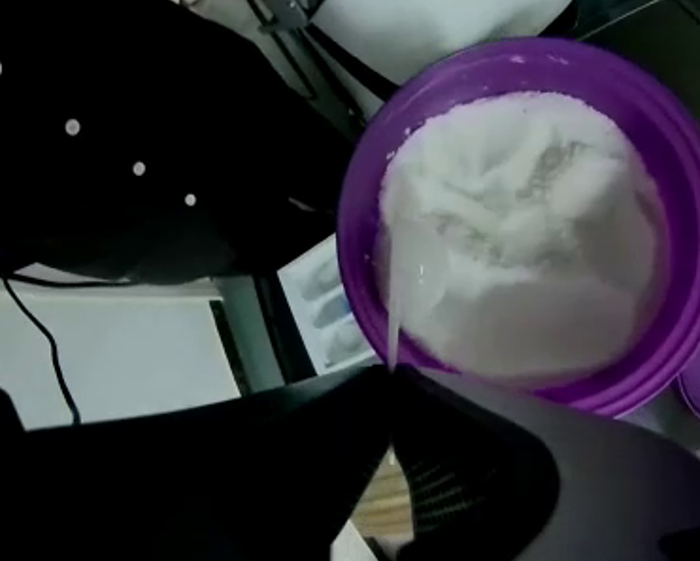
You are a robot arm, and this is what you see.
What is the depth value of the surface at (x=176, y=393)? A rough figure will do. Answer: 23 inches
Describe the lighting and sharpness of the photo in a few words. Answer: Dim, with deep shadows and slightly blurry
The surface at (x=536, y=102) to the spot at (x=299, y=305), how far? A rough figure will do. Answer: 15 inches
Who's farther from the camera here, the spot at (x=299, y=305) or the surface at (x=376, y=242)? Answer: The spot at (x=299, y=305)
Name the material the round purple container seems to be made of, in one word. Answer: plastic
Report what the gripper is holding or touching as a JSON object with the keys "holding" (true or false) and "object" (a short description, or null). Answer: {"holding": true, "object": "thin, pale translucent handle of a scoop or spoon"}
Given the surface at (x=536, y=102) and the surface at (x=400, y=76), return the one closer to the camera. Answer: The surface at (x=536, y=102)
